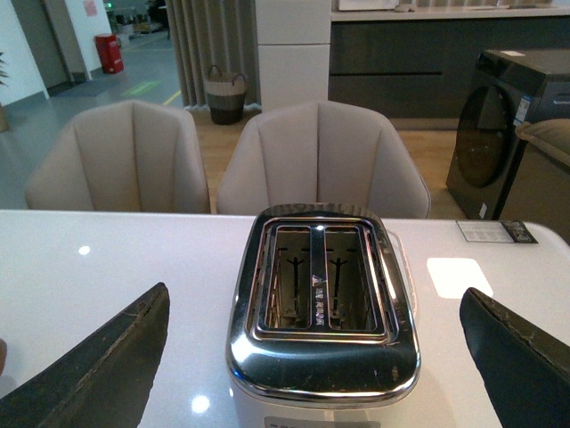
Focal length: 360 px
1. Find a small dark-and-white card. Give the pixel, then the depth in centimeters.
(497, 233), 69.3 cm
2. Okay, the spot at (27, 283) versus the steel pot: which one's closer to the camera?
Not found
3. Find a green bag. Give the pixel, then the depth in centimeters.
Can't see any green bag
